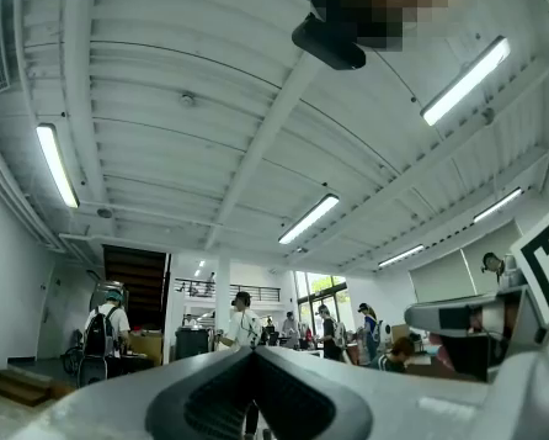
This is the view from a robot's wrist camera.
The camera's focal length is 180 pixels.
The spot at pixel [132, 290] vs the spot at pixel [94, 142]: is the first one farther from the camera?
(1) No (2) Yes
(2)
What is the direct line distance between the spot at pixel [132, 290] and the spot at pixel [94, 142]?
(1) 2.79 metres (2) 26.28 metres (3) 5.89 metres (4) 12.44 metres
(1)
Tell me the distance from the camera to the spot at pixel [398, 285].
(1) 7.90 metres (2) 2.53 metres (3) 4.47 metres (4) 13.96 metres
(3)
